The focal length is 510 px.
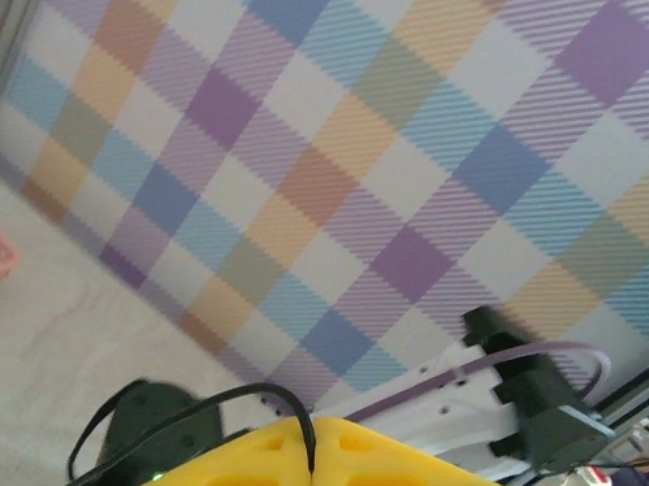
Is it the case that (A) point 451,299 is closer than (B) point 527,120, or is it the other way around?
(B) point 527,120

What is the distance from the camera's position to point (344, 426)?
0.08 metres

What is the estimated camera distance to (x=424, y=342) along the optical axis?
0.76 metres

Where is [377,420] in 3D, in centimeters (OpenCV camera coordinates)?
(3.7, 12.4, 35.5)

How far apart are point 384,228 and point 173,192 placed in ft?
1.08

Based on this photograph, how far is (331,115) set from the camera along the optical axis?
695 mm

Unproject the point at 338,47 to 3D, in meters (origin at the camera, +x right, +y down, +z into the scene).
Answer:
(0.018, -0.254, 0.667)

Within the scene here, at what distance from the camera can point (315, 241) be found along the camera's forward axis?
75.5 cm

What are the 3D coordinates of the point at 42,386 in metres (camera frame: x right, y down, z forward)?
(-0.321, 0.163, 0.562)

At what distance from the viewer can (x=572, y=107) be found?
62.4 centimetres

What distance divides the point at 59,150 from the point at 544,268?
75.7cm

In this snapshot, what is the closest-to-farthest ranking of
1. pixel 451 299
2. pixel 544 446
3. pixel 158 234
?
pixel 544 446 → pixel 451 299 → pixel 158 234

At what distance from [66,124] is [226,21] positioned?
31.6 centimetres

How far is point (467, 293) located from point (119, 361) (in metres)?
0.48

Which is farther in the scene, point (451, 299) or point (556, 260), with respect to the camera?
point (451, 299)

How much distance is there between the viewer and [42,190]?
0.84 meters

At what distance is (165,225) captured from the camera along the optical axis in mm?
807

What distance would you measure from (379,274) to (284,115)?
26.4 centimetres

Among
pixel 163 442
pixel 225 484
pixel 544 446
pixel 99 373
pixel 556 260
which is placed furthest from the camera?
pixel 556 260

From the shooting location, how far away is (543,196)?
664 millimetres

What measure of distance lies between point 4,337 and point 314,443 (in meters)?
0.63

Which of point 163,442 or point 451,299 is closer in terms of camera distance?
point 163,442

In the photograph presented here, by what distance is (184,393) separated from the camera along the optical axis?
0.31 meters
